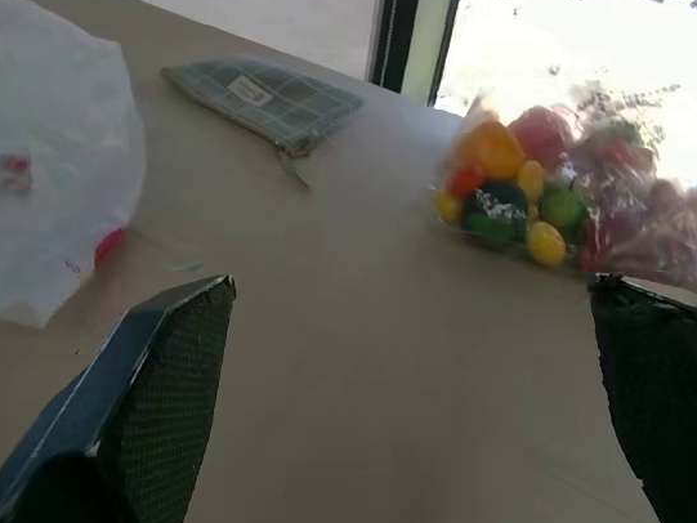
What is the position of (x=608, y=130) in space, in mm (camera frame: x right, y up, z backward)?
(224, 112, -427)

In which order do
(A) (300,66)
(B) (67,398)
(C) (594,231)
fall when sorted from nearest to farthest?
1. (B) (67,398)
2. (C) (594,231)
3. (A) (300,66)

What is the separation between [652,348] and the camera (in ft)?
0.256

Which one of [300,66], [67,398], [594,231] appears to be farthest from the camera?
[300,66]

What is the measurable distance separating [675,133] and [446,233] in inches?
8.11

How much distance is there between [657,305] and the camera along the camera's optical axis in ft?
0.254

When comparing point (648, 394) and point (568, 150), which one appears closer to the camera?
point (648, 394)

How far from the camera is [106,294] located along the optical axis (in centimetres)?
34.4

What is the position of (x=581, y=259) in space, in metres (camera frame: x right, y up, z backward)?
(0.181, 0.001, -0.389)

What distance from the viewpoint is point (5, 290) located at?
27.3 cm

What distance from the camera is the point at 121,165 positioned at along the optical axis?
32.3cm

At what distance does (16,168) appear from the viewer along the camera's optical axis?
0.276 m

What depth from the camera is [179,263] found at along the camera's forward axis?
371 mm

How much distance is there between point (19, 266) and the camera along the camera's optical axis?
0.913 feet

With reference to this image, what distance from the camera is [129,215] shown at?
1.124ft

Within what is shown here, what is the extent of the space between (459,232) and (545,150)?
10.2cm

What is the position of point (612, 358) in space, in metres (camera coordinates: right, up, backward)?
(0.047, -0.018, -0.090)

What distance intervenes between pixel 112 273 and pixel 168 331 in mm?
315

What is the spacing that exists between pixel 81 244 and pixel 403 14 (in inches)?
25.02

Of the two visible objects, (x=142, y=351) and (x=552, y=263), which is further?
(x=552, y=263)

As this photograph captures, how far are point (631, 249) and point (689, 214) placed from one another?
54mm

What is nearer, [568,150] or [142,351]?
[142,351]

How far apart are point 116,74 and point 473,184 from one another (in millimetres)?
265
